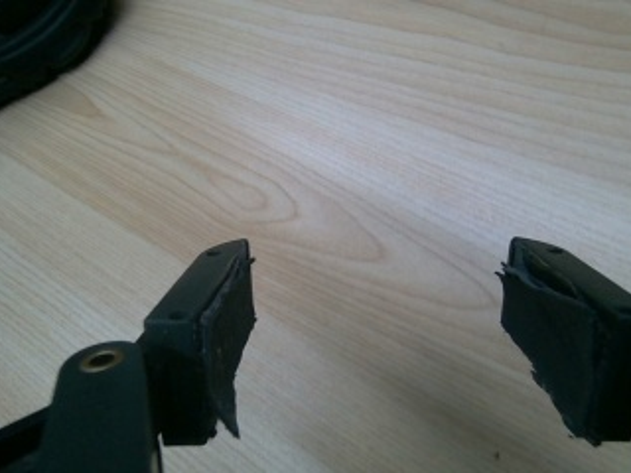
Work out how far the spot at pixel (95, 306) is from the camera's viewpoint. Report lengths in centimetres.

16.6 centimeters

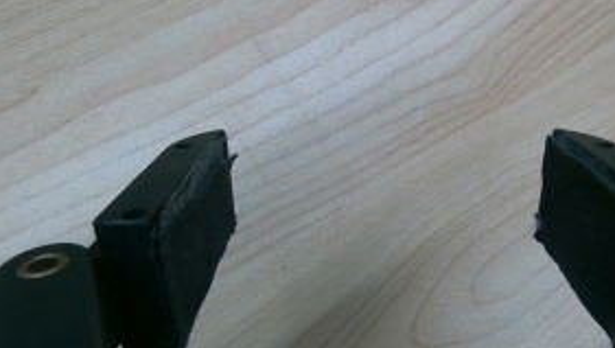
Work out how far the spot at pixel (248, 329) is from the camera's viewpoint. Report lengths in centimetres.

13.3 centimeters

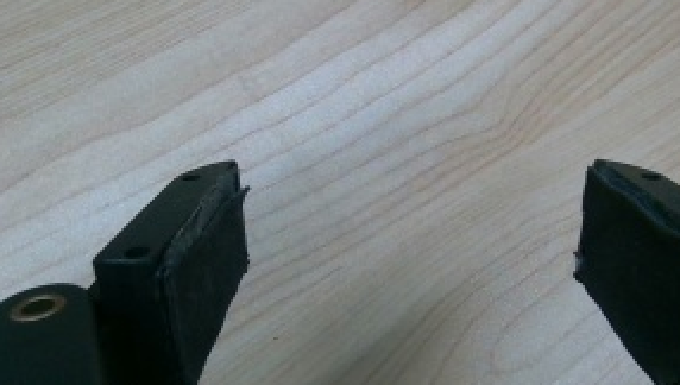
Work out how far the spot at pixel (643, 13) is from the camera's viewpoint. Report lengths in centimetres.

17.2 centimeters

